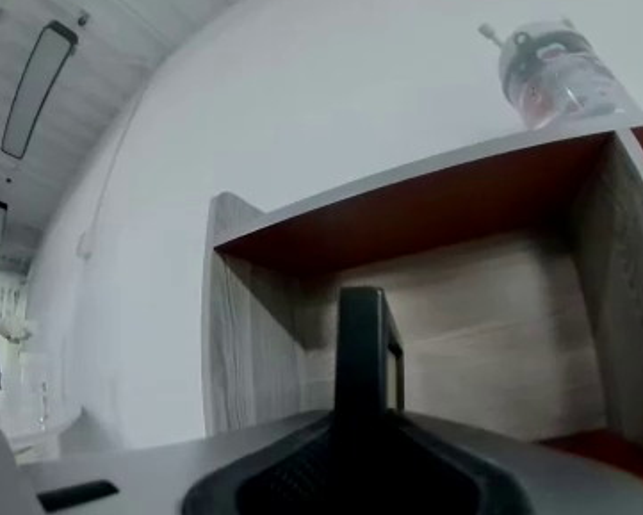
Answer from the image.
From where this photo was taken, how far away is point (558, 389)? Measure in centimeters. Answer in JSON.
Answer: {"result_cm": 16.3}
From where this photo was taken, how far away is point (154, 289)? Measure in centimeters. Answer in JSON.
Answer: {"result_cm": 54.1}
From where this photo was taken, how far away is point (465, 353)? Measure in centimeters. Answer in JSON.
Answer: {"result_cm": 21.7}
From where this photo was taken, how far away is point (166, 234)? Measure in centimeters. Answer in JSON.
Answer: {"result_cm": 57.2}
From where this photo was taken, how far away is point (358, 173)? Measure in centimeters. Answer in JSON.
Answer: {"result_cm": 34.4}
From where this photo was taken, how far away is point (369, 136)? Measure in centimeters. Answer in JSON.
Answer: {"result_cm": 35.5}
